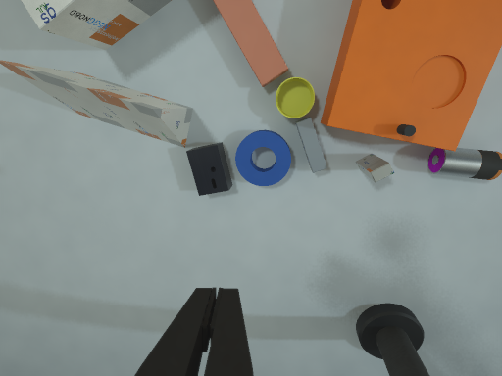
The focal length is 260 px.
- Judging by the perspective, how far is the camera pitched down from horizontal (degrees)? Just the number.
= 71
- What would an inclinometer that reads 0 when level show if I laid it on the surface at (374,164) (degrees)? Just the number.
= 89
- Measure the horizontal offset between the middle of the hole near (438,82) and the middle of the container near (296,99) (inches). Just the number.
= 5.2
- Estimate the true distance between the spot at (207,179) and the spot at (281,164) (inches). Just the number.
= 3.8
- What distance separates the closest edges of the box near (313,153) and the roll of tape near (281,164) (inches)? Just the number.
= 0.7
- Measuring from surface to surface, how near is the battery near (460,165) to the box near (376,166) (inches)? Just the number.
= 2.3
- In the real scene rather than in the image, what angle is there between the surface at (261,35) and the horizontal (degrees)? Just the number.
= 0
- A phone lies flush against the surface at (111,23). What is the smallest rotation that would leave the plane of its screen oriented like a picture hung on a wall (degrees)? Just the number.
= 0
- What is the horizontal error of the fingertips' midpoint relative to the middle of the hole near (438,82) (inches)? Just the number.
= 7.7
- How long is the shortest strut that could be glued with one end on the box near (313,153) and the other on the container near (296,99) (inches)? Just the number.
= 0.2
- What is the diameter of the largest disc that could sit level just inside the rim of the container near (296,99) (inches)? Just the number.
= 1.6
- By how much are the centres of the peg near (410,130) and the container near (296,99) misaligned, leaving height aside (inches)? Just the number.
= 4.4
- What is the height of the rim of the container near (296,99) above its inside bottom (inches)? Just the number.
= 0.8
